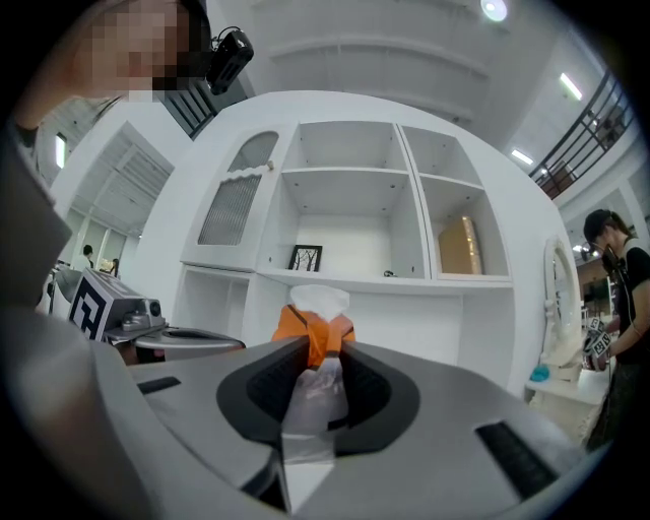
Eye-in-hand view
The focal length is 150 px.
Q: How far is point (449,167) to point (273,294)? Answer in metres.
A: 0.873 m.
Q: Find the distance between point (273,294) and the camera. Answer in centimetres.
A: 43.5 cm.
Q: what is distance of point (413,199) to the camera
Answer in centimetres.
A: 35.2 cm.
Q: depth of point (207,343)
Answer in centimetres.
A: 11.3 cm.
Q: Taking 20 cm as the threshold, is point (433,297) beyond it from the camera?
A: Yes.
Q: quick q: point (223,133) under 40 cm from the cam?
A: No.
